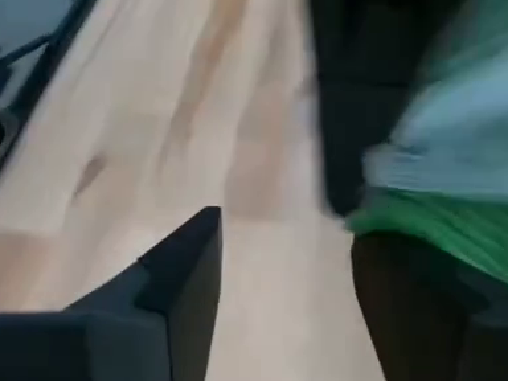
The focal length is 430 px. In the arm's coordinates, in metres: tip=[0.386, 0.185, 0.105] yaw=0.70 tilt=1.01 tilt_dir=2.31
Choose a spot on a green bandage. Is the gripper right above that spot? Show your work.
Green bandage: pixel (503, 163)
Where the gripper would land: (285, 337)
Gap right in the image ≈ 0.041 m
Gap up in the image ≈ -0.002 m
Image right, in the arm's axes = (cos(yaw), sin(yaw)) = (cos(0.70), sin(0.70)) = (0.765, 0.644)
Image up, in the arm's axes = (-sin(yaw), cos(yaw)) = (-0.644, 0.765)
Move = gap right * image right + gap up * image up = 0.041 * (0.765, 0.644) + (-0.002) * (-0.644, 0.765) = (0.033, 0.025) m
Target = tip + move = (0.386, 0.185) + (0.033, 0.025) = (0.419, 0.210) m
Distance to move = sqrt(0.033^2 + 0.025^2) = 0.041 m
Lined up (within 0.02 m)? 0.041 >= 0.02, so no
